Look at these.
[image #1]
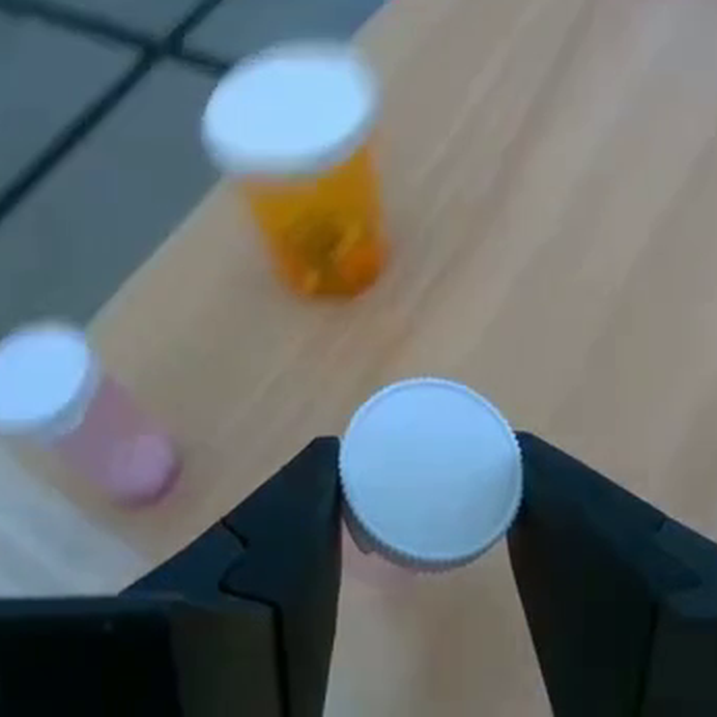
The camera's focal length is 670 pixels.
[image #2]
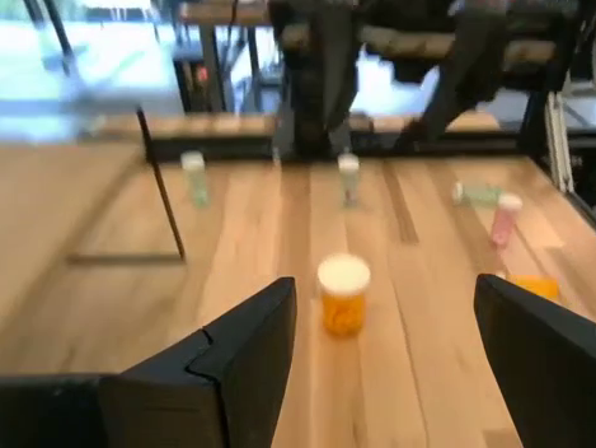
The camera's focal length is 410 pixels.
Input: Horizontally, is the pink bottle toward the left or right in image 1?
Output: left
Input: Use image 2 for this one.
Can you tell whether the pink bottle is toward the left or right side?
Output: right
